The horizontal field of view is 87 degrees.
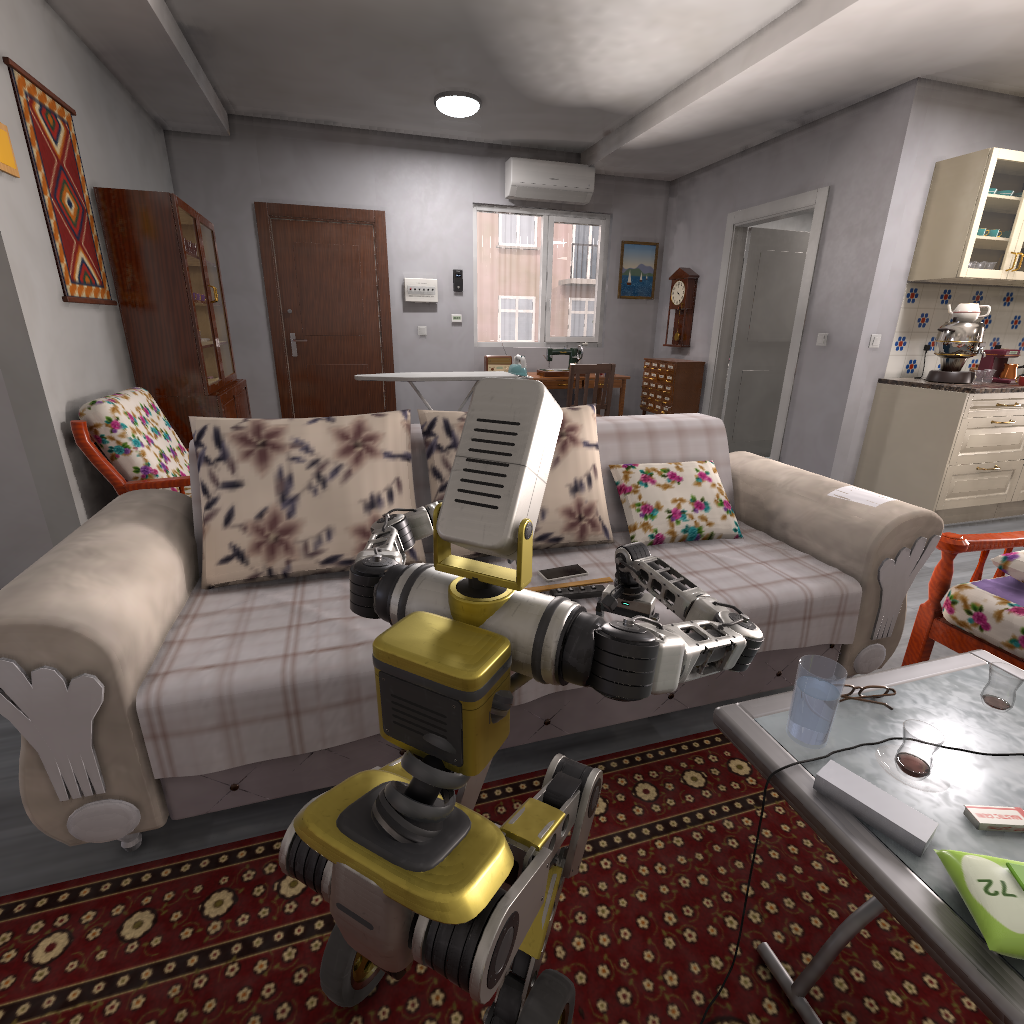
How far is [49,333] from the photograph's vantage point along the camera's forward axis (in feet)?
7.221

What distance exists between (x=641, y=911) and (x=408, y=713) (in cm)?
87.3

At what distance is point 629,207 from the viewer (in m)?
5.230

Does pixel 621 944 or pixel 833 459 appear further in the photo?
pixel 833 459

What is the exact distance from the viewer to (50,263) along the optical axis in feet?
7.406

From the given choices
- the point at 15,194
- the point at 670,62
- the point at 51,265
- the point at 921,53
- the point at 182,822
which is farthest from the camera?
the point at 670,62

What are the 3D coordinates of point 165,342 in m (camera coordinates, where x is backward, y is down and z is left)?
(-3.004, -0.954, 1.950)

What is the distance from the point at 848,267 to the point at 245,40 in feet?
12.832

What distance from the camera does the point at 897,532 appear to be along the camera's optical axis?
5.420 feet

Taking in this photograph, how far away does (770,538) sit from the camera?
202.8 centimetres

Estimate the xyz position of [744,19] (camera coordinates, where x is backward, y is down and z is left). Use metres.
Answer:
(-2.750, -2.537, -1.198)

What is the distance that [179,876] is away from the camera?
1240mm

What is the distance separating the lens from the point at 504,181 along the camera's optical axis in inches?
190.17

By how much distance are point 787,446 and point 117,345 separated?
14.618ft

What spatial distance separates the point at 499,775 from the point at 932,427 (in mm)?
3444

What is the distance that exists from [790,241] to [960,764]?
4905mm

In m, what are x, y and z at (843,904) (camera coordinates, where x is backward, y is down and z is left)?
(-1.201, 0.883, -0.746)

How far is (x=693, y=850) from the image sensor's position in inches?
51.95

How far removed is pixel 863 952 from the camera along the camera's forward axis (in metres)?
1.109

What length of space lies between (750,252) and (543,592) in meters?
4.278

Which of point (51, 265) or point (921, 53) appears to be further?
point (921, 53)

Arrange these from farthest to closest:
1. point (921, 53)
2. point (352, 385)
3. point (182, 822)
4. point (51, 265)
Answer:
point (352, 385) > point (921, 53) > point (51, 265) > point (182, 822)
